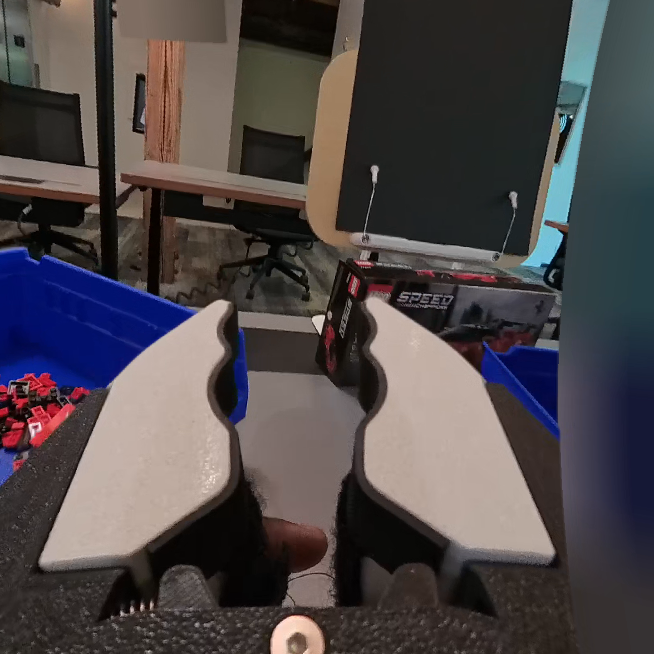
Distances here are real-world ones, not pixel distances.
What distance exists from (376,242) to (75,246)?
8.885 feet

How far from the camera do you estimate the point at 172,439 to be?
0.260 feet

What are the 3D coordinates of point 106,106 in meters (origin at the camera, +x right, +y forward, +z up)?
(-0.672, 1.326, 0.665)

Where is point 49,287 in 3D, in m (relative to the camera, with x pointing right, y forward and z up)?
(-0.281, 0.435, 0.040)

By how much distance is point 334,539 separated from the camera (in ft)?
1.057

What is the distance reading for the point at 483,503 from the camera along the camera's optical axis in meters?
0.070

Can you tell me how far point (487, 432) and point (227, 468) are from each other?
0.154 ft

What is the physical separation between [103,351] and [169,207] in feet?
4.838

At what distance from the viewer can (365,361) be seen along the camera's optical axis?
102 millimetres

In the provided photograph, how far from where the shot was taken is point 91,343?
42.8 cm

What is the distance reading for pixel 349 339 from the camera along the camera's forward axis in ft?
1.666

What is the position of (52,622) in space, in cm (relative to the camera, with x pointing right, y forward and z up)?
(-3.4, 5.3, -3.7)

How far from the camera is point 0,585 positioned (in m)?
0.056

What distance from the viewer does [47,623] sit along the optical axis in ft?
0.173

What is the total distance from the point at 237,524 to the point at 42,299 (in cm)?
46.9

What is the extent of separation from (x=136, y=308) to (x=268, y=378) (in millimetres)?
179

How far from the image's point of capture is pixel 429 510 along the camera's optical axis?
0.069 meters
